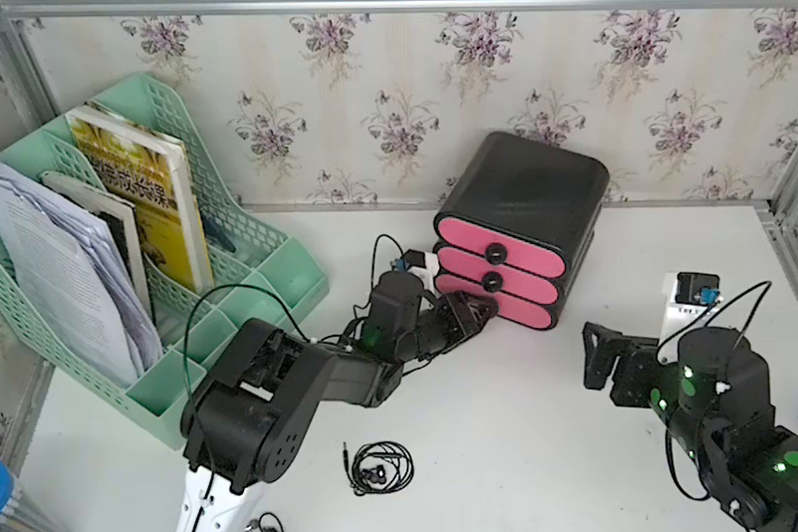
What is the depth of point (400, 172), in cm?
122.3
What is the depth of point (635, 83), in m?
1.103
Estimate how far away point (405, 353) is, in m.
0.925
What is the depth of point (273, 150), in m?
1.186
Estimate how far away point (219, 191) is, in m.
1.100
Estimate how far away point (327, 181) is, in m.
1.230
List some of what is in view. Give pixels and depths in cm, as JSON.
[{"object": "pink top drawer", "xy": [548, 259], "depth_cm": 94.5}, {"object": "dark thin book", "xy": [120, 215], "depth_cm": 92.9}, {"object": "white paper stack", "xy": [81, 292], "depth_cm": 87.4}, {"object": "yellow book", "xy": [151, 171], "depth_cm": 94.0}, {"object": "black drawer cabinet shell", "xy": [546, 198], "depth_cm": 101.6}, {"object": "black earphones", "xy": [266, 527], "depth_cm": 87.9}]
